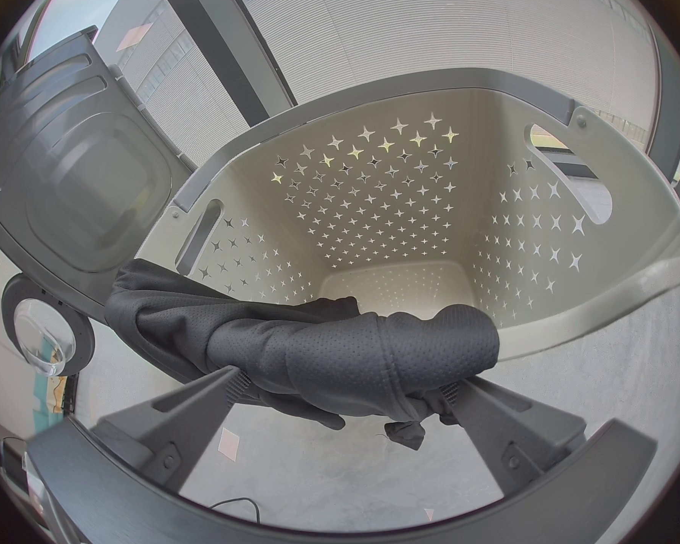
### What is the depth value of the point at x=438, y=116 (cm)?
17.4 centimetres

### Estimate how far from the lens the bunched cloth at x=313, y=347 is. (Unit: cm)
7.7 centimetres

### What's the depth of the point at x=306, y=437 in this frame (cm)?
31.8 centimetres

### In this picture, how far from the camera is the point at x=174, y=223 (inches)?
6.9 inches

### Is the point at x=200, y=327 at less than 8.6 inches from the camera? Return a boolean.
true

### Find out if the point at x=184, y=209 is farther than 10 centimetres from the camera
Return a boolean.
true

